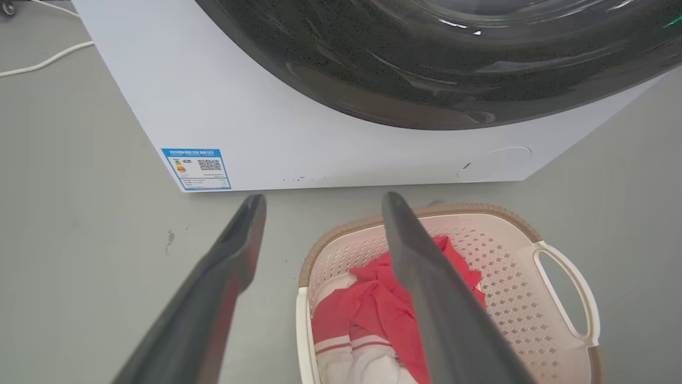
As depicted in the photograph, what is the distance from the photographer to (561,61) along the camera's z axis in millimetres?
264

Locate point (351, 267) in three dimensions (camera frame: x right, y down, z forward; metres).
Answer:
(0.015, 0.107, 0.424)

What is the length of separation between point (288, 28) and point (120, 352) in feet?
1.428

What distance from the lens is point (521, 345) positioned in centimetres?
38.5

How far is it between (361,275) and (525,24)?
1.107 ft

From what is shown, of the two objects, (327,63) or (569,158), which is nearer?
(327,63)

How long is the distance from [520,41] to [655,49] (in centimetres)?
12.2

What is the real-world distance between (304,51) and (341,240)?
19.9 centimetres

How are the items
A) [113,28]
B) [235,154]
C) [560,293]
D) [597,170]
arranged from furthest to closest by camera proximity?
[597,170], [560,293], [235,154], [113,28]

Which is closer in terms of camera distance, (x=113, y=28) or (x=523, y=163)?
(x=113, y=28)

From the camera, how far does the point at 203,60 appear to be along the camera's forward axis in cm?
25.0

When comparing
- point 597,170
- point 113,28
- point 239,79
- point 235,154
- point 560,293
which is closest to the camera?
point 113,28

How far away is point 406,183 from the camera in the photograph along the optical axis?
0.512 metres

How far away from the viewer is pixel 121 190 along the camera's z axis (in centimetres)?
46.8

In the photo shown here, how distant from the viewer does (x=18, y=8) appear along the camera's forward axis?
65.2cm

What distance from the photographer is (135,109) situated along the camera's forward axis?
11.31 inches

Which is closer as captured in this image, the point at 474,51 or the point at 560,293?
the point at 474,51

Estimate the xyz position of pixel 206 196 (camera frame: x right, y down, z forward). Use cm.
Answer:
(-22.3, 0.7, 48.4)

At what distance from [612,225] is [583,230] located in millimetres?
78

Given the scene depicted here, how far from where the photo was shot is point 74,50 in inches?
23.90

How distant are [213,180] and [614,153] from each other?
0.875 meters

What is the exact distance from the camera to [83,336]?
0.366 m

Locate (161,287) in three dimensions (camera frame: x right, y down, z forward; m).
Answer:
(-0.254, 0.136, 0.409)
